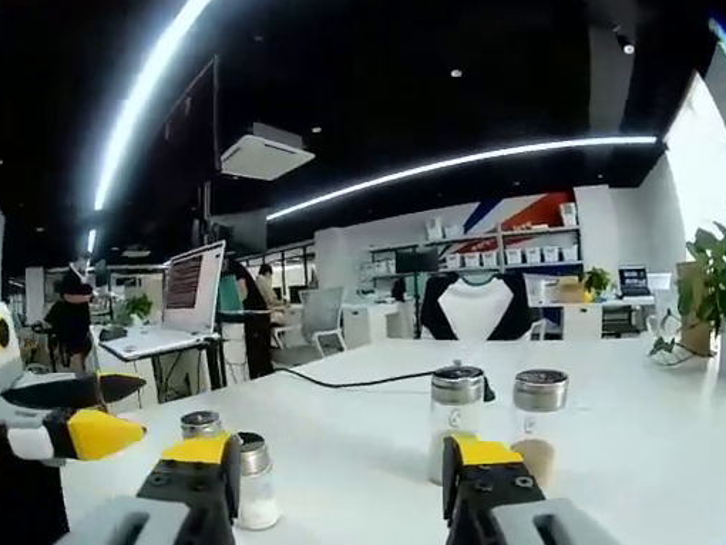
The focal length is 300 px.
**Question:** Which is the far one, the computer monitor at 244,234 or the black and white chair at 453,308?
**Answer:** the computer monitor

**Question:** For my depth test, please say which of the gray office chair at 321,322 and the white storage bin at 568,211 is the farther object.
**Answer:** the white storage bin

